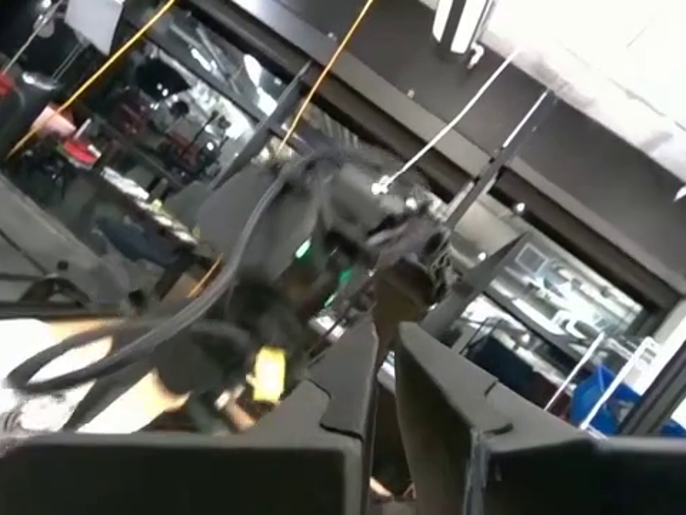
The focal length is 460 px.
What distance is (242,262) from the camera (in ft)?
0.837

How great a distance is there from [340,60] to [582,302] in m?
2.468

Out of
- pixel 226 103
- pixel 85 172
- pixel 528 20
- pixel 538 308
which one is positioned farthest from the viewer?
pixel 226 103

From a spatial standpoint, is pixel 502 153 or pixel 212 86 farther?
pixel 212 86

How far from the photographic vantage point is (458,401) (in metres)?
0.065

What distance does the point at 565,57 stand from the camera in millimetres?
2988

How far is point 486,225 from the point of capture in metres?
3.375

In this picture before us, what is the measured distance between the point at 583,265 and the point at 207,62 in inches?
130.71

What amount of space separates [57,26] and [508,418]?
15.011 ft

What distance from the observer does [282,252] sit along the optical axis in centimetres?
26.6

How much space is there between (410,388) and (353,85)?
11.733 feet

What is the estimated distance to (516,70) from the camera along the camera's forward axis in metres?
3.318

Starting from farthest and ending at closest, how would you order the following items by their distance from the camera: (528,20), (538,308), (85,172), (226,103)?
(226,103) → (538,308) → (528,20) → (85,172)

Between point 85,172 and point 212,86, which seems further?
point 212,86

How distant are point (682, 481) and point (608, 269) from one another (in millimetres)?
3687

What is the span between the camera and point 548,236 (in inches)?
131.60

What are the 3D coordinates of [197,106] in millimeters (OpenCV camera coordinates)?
(-1207, -1252, 3815)

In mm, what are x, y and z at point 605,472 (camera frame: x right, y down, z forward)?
(19, 16, 34)

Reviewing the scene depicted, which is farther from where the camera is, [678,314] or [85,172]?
[678,314]

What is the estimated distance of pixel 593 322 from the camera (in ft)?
10.822

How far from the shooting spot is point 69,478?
0.034 metres

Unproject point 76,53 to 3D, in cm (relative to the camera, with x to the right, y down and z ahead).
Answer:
(-209.3, -159.9, 355.9)

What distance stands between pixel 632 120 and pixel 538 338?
1575 millimetres
